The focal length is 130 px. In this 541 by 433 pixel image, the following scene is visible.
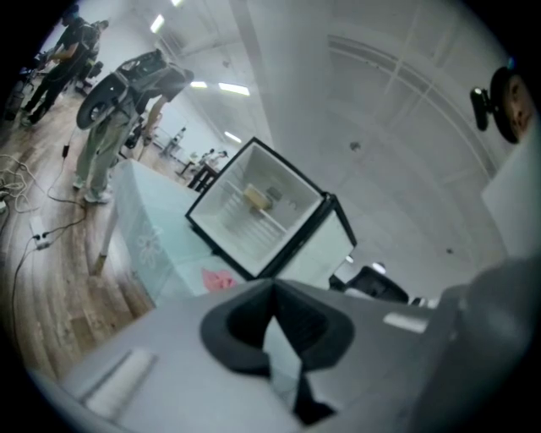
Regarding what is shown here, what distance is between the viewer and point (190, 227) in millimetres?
496

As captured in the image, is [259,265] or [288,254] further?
[259,265]

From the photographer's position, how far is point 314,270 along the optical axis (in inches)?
21.11

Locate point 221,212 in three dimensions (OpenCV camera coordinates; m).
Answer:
(-0.278, -0.022, 0.671)

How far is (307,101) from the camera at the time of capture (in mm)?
1595

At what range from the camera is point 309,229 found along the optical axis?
436mm

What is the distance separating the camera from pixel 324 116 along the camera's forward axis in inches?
76.36

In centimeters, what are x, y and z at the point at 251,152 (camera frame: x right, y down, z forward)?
(-8.8, -27.8, 51.6)

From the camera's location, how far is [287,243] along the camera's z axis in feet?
1.493

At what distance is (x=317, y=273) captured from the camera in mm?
560

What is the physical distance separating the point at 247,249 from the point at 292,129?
7.372ft

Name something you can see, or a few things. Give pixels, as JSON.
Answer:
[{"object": "fridge", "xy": [261, 212]}]

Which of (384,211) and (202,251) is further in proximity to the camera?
(384,211)

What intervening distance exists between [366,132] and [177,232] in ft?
9.133

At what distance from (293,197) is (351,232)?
346 millimetres

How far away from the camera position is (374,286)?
1.423 feet

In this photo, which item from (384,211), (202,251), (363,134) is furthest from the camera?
(384,211)

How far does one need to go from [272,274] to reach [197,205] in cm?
40.1
